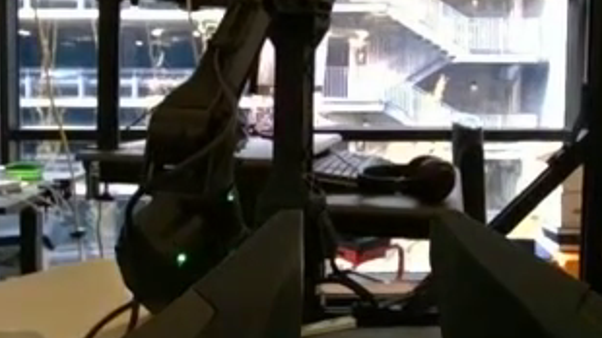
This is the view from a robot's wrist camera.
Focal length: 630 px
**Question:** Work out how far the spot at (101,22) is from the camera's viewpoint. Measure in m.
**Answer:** 1.32

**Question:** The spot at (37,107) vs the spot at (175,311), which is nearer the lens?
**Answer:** spot at (175,311)

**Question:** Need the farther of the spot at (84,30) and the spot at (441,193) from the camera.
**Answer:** spot at (84,30)

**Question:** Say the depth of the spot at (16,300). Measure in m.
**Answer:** 0.62

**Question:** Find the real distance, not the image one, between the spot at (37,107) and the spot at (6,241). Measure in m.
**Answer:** 0.88

